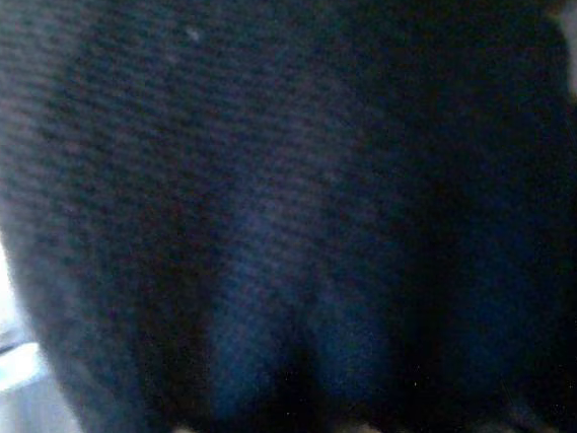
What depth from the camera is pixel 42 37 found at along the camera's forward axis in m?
0.06

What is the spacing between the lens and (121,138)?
0.06 m

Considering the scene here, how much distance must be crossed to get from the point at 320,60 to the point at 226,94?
0.01 m

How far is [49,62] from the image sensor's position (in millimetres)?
62

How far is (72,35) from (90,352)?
4.9cm

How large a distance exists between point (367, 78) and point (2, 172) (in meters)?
0.06

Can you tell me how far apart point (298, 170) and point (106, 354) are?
4.0cm

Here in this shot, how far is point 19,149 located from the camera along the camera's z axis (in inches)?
2.40

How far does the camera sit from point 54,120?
6.1cm

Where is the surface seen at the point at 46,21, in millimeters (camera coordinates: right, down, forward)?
(-37, -30, 62)

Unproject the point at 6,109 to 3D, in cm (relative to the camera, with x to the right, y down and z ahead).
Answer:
(-4.3, -1.7, 6.1)

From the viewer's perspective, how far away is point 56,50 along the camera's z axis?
6.2cm

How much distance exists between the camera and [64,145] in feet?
0.20

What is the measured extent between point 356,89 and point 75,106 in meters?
0.04

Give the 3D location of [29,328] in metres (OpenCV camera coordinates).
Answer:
(-0.042, 0.018, 0.065)

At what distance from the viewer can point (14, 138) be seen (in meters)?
0.06

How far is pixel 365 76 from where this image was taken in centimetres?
6.4

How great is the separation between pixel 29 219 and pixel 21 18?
0.03m
